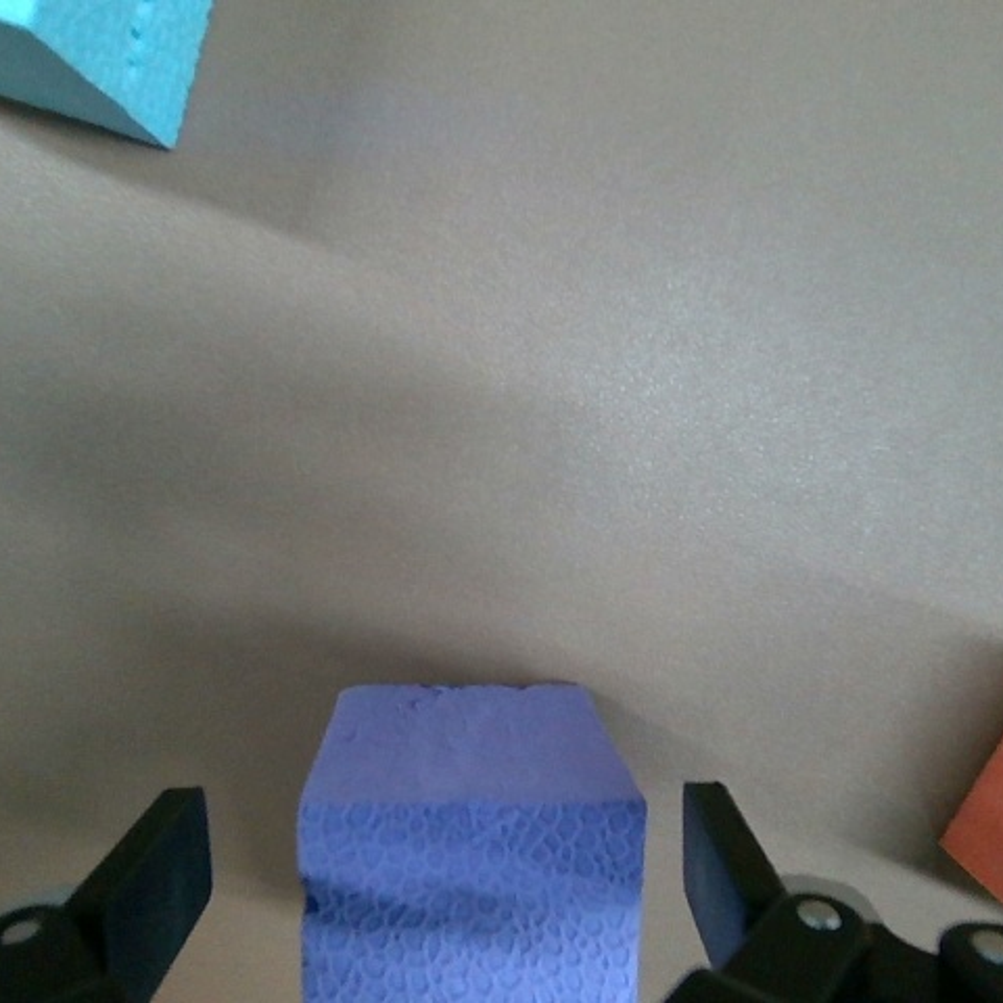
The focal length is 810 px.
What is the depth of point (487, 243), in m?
0.180
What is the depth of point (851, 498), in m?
0.193
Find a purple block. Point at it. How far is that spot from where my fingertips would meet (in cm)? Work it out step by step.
Where the fingertips would meet: pixel (446, 799), depth ≈ 16.4 cm
Purple block: pixel (469, 830), depth ≈ 13.7 cm
Ahead = object depth - fingertip depth = 13.7 - 16.4 = -2.7 cm
Right of the fingertips ≈ 0.6 cm
Down from the fingertips ≈ -0.5 cm
Distance = √(ahead² + right² + down²) = √((-2.7)² + 0.6² + (-0.5)²) = 2.8 cm
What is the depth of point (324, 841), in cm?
13.4
